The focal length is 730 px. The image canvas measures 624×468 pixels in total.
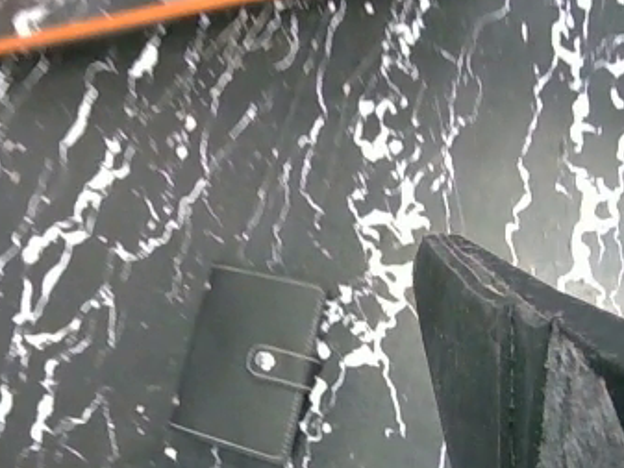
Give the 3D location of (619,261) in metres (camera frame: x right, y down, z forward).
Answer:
(0.164, 0.014, 0.412)

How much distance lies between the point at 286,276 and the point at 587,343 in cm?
37.1

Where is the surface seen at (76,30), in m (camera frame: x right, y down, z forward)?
(-0.176, -0.153, 0.521)

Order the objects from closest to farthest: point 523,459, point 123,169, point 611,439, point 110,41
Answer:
1. point 611,439
2. point 523,459
3. point 123,169
4. point 110,41

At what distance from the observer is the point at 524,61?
45.2 centimetres

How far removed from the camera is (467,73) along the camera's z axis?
460 mm

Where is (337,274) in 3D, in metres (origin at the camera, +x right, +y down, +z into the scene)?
(0.015, 0.024, 0.450)

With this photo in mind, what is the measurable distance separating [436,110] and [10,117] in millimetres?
328

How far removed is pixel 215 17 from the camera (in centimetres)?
52.2

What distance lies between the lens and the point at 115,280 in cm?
48.9

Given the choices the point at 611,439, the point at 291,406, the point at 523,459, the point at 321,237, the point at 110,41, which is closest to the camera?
the point at 611,439

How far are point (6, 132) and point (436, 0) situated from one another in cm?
33.7

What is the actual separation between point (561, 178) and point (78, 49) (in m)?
0.36

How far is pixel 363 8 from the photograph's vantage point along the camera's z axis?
0.49 m

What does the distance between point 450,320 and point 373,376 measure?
306 mm

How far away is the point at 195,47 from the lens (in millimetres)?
519

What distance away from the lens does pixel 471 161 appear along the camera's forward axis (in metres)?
0.45

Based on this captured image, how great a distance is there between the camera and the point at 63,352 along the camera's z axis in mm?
486

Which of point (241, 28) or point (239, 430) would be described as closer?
point (239, 430)

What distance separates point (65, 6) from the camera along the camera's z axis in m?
0.56

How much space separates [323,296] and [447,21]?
196 millimetres

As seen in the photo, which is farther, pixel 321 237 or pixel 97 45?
pixel 97 45

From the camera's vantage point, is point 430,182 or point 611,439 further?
point 430,182
